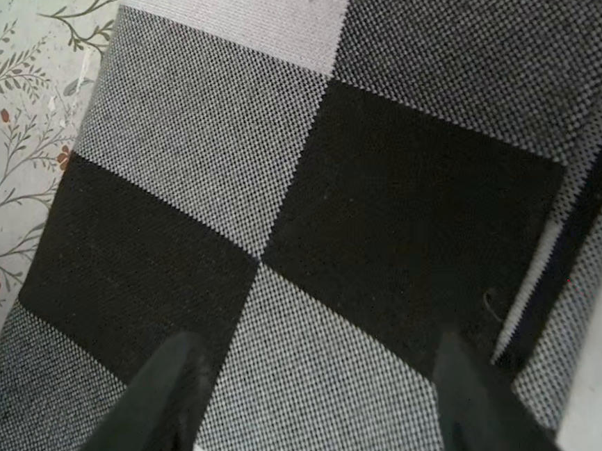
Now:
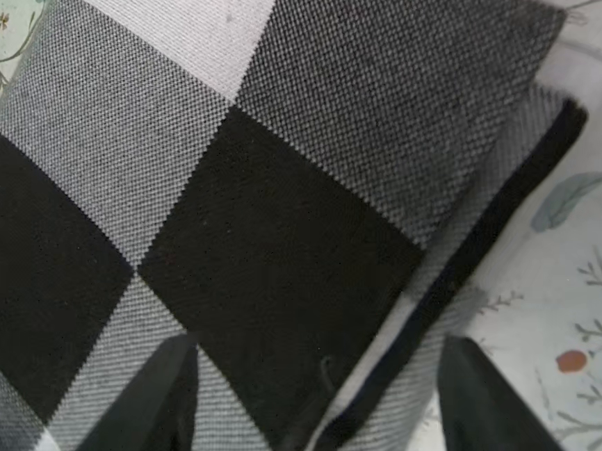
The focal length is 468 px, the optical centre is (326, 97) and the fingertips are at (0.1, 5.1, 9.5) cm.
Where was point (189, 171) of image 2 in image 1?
[297, 152]
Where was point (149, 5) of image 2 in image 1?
[222, 4]
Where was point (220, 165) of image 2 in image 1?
[329, 138]
